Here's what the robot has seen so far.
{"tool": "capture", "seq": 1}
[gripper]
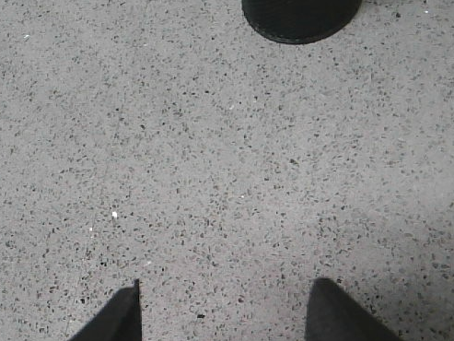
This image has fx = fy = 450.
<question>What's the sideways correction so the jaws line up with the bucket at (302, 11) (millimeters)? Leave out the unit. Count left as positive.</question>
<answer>-50</answer>
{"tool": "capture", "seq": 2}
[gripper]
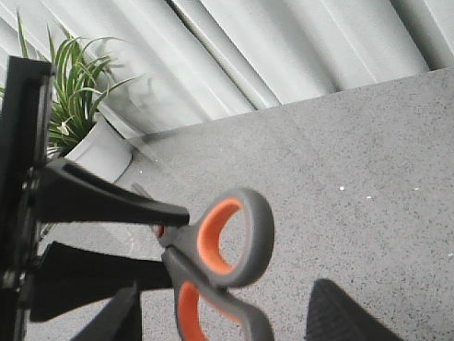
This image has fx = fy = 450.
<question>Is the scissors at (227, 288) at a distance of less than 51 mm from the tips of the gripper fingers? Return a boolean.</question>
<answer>False</answer>
